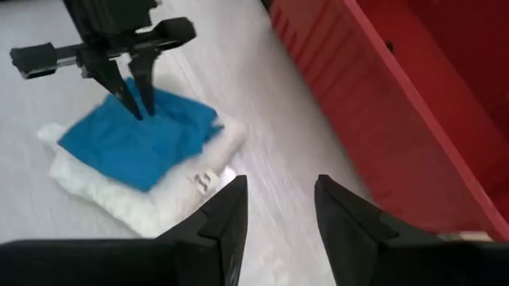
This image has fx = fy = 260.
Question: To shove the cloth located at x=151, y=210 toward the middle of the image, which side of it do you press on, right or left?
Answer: Left.

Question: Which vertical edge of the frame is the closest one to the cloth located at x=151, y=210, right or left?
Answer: Left.

